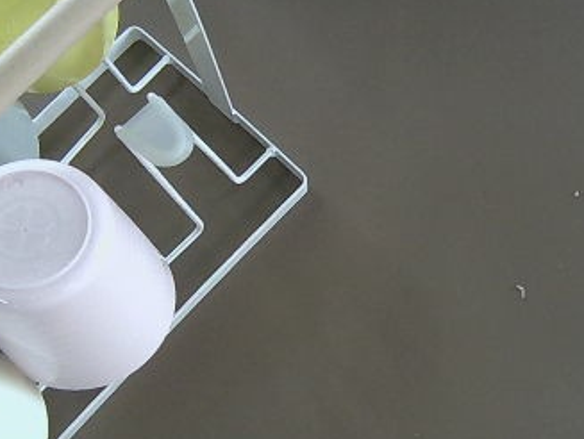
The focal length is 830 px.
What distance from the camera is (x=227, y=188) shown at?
0.457 m

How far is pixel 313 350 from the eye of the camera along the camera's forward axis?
436 mm

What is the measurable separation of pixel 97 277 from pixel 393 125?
8.72 inches

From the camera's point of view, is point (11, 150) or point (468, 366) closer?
point (11, 150)

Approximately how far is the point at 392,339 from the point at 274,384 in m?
0.066

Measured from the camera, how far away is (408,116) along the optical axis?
0.463 meters

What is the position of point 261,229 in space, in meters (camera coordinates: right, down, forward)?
(-0.016, 0.005, 0.444)

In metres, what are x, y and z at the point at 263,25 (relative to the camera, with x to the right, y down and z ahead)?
(-0.016, -0.110, 0.479)

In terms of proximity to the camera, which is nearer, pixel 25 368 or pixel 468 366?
pixel 25 368

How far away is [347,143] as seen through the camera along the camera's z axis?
0.461 m

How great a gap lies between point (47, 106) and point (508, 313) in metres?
0.271

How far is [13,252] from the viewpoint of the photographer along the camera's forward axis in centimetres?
28.9

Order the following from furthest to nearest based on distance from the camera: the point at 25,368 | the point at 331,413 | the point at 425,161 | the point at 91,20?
the point at 425,161 > the point at 331,413 > the point at 25,368 > the point at 91,20

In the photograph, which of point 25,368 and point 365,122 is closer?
point 25,368

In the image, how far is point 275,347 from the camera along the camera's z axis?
43.7cm

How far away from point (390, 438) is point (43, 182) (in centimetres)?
22.4

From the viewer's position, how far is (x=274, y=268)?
1.467 feet

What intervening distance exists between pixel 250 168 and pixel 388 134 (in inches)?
3.09

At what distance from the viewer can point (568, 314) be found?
43.3cm

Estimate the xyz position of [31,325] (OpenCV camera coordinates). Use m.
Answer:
(-0.091, 0.037, 0.300)

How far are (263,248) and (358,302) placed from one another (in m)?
0.058

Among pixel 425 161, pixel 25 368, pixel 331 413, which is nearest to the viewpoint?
pixel 25 368

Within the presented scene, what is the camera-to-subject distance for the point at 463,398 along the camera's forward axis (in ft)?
1.398
